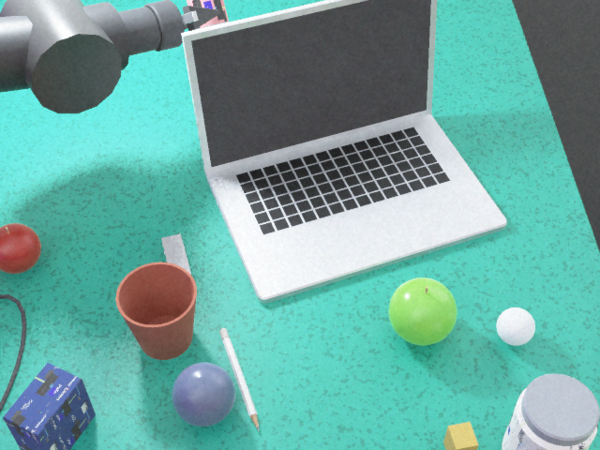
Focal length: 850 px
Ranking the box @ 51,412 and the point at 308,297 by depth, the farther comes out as the point at 308,297.
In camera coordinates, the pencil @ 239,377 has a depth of 94.0 centimetres.
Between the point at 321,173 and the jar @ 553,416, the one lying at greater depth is the point at 321,173.
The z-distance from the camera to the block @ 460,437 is 86.1 centimetres.
